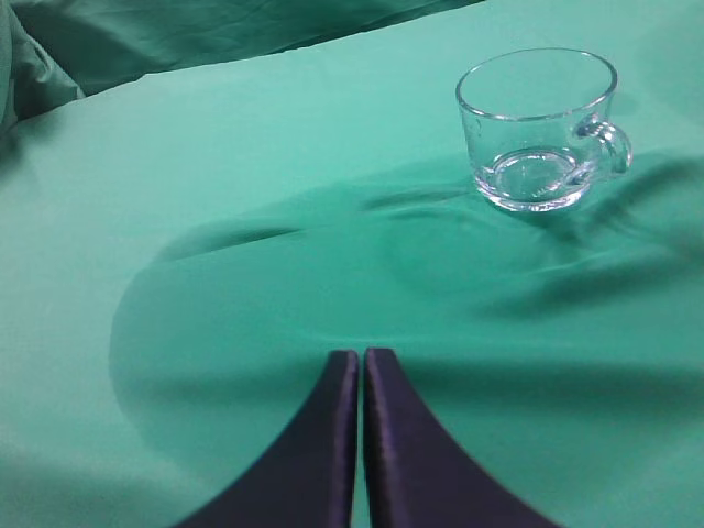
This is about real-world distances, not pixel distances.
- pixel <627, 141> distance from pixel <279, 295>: 232 mm
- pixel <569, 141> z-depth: 309 mm
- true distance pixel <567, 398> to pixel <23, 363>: 317 mm
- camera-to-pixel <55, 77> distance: 639 mm
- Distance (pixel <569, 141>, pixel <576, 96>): 53 mm
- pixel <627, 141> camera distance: 329 mm
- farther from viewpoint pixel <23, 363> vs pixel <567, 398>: pixel <23, 363>
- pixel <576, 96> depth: 344 mm
